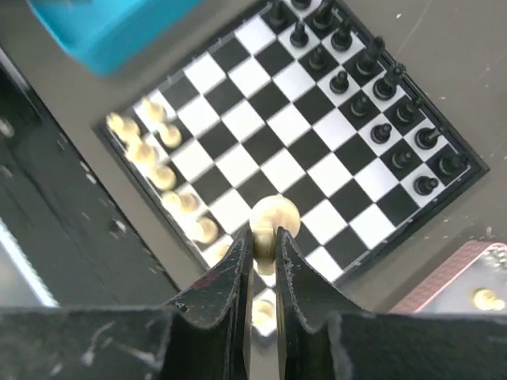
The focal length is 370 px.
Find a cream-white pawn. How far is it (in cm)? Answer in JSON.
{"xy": [170, 136], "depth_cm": 39.6}
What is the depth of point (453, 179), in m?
0.394
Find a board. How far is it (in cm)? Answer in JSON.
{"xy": [267, 129], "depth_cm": 40.4}
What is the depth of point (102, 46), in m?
0.396
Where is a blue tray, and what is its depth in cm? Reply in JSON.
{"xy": [131, 12], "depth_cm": 38.7}
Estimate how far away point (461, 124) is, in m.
0.423
